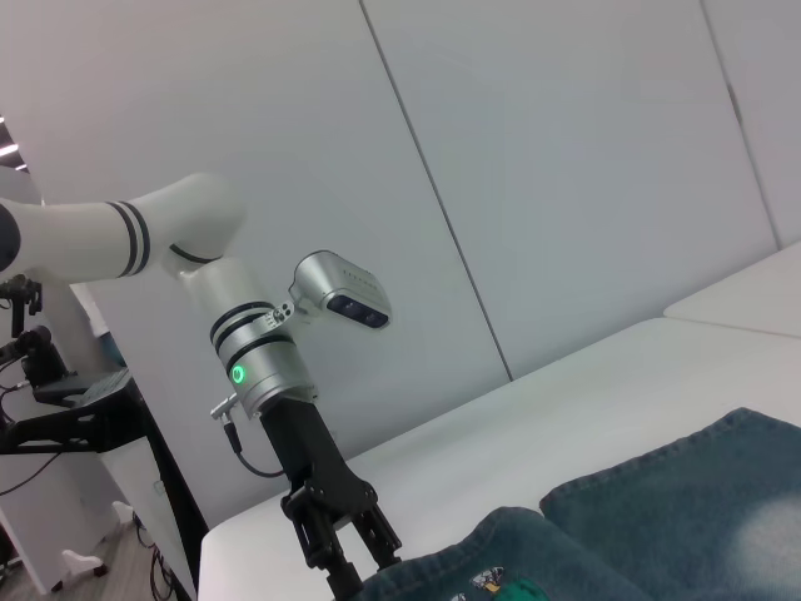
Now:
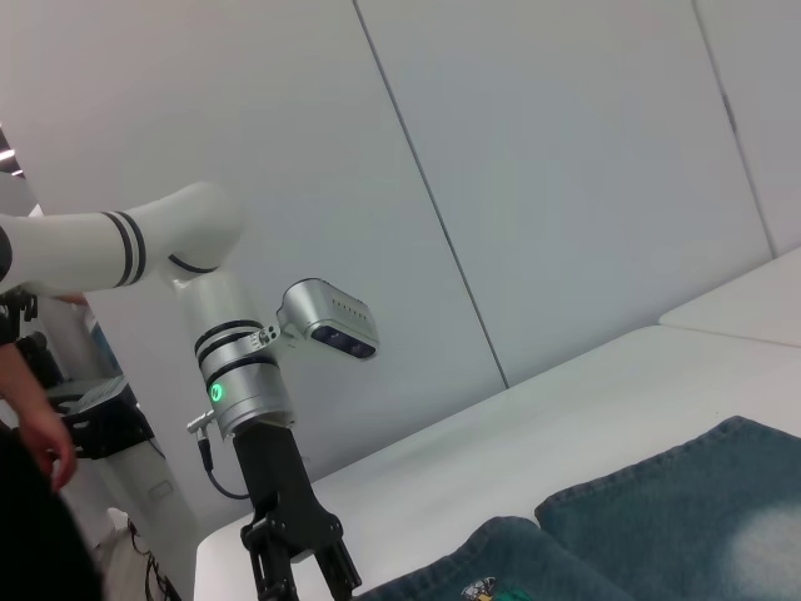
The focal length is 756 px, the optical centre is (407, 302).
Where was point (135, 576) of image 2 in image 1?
[140, 569]
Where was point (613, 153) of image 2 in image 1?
[618, 145]
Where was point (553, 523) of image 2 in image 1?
[558, 514]
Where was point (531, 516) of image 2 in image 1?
[536, 507]
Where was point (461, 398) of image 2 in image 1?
[465, 391]
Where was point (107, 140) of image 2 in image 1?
[110, 134]
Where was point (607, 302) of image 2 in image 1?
[611, 294]
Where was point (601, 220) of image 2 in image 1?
[605, 213]
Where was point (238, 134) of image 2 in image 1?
[241, 127]
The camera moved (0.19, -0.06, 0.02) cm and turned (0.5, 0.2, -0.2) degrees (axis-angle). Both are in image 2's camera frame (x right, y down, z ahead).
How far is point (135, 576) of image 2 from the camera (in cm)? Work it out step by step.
In image 1: (140, 569)
Lens distortion: small
Without the rotation = (140, 569) rotated by (-0.5, -0.2, 0.2) degrees = (135, 576)
Shift in x = 135 - 135 = 0 px, too small to triangulate
Depth by eye ≈ 265.5 cm
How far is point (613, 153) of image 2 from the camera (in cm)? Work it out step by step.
In image 1: (618, 145)
Lens distortion: small
Without the rotation = (618, 145) rotated by (-0.5, -0.2, 0.2) degrees = (615, 153)
Shift in x = 615 - 613 = 2 px, too small to triangulate
Depth by eye ≈ 92.0 cm
